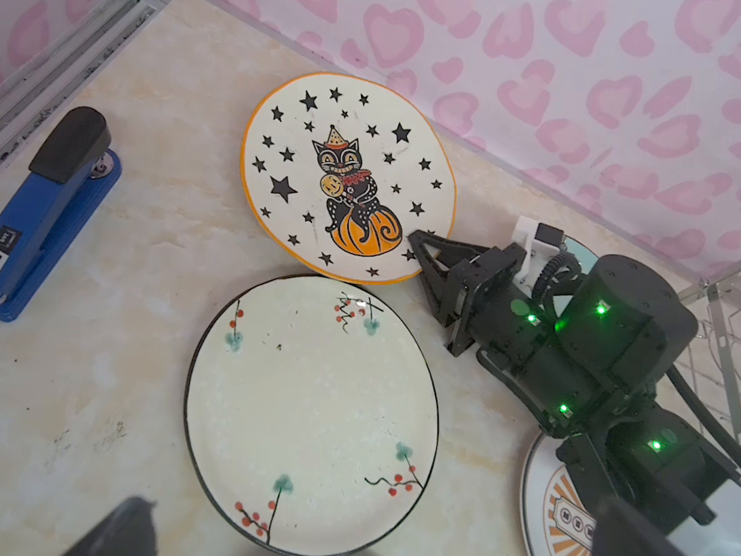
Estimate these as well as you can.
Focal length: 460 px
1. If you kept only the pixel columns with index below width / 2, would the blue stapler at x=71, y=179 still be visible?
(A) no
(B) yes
(B) yes
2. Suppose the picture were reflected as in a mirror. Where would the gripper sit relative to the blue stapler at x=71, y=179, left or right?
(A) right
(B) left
(B) left
